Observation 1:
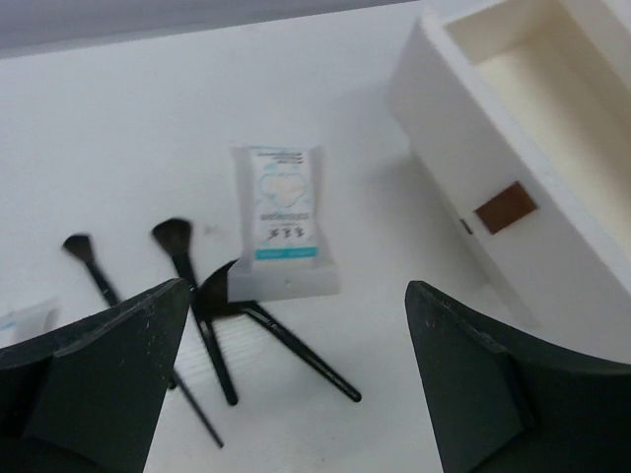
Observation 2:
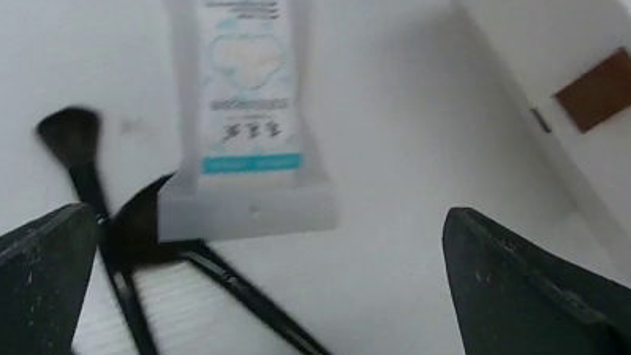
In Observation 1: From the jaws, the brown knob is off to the right as seen in the photo.
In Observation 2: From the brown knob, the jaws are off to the left as seen in the photo.
